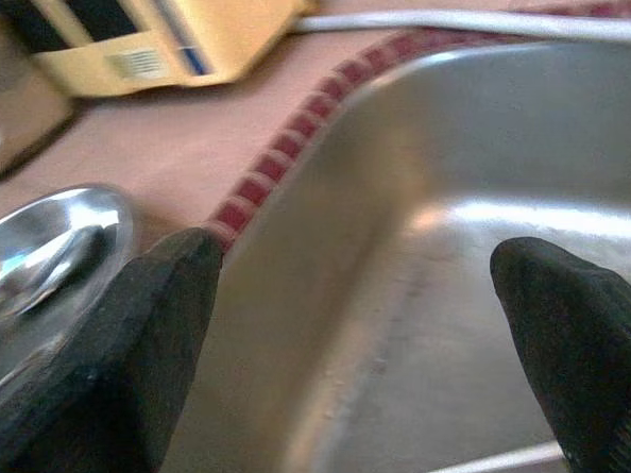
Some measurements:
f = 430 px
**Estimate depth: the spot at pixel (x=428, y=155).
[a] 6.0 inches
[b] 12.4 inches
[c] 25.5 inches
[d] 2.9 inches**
[b]

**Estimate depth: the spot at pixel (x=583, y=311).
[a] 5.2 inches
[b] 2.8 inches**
[b]

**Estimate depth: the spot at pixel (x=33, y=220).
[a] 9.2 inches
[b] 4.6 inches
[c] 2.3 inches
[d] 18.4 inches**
[a]

